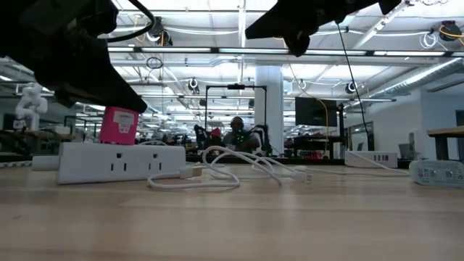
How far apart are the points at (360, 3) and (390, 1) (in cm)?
4.5
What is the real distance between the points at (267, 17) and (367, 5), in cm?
14.5
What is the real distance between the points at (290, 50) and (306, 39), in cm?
4.0
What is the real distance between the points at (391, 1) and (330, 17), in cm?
8.6
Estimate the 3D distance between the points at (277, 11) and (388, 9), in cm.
16.2
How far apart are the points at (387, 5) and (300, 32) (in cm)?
12.3
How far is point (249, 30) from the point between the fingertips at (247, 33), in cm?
0.7
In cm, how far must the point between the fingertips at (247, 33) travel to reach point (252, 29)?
1.1
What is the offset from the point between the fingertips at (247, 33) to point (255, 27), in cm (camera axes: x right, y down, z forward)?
1.1, -0.6, -0.9
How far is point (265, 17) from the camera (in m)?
0.337
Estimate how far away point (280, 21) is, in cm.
33.0
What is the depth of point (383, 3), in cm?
34.6
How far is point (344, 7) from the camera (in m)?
0.326
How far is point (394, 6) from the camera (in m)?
0.332
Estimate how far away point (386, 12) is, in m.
0.349
